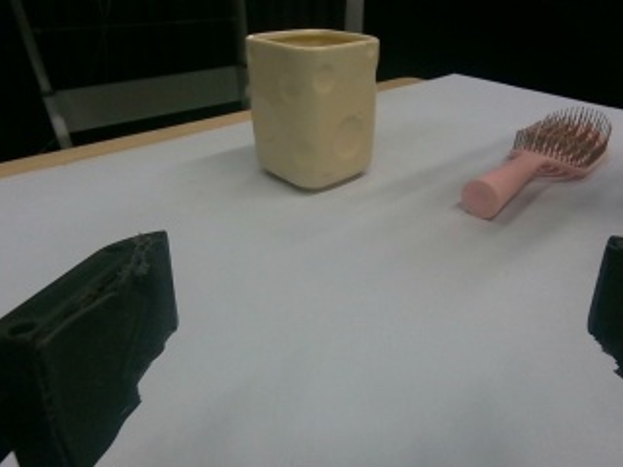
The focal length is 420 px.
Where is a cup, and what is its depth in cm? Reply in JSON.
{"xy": [314, 107], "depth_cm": 30.0}
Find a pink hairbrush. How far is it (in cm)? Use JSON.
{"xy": [540, 162], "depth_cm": 35.7}
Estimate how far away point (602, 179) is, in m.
0.376
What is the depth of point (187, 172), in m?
0.373
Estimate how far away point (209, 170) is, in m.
0.379
